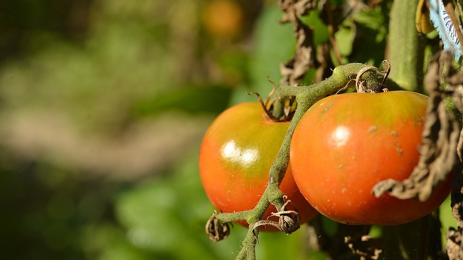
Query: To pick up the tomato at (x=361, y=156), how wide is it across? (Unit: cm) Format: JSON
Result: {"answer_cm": 6.8}
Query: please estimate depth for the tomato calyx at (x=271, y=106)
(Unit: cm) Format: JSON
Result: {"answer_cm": 42.3}
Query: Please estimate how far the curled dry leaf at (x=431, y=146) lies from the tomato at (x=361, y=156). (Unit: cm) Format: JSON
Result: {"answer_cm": 3.0}
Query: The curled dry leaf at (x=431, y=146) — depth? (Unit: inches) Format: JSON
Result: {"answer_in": 12.5}
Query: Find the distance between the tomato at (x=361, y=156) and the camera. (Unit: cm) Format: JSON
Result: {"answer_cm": 33.1}
